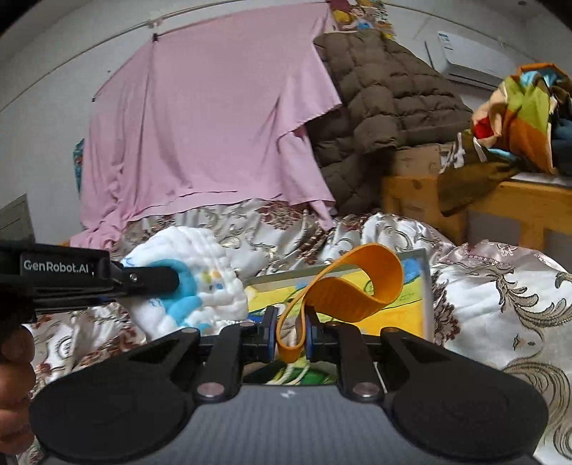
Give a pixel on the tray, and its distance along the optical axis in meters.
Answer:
[411, 315], 0.302 meters

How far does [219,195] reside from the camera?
88.0 cm

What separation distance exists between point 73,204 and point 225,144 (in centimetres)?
92.7

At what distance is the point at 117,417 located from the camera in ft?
0.12

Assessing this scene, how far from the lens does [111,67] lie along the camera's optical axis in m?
0.93

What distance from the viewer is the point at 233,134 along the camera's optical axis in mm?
1042

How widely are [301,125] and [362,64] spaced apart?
11.09 inches

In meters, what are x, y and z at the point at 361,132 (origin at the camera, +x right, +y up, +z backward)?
(0.189, 0.306, -0.634)

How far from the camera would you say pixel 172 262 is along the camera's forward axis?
0.608ft

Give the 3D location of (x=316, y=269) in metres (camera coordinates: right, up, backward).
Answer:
(0.049, -0.039, -0.473)

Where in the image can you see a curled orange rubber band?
(358, 286)

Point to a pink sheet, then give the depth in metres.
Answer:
(200, 136), 1.016 metres

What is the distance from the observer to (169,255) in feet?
0.61

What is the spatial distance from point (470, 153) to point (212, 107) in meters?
1.03

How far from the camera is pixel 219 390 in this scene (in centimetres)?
5.5

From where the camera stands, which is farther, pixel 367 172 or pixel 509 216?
pixel 367 172

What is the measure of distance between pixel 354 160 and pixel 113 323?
2.548ft

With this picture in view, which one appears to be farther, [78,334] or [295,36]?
[295,36]

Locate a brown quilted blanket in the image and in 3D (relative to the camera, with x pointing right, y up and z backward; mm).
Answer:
[386,107], at (253, 365, -587)

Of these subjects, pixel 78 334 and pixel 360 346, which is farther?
pixel 78 334

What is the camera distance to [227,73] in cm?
99.1
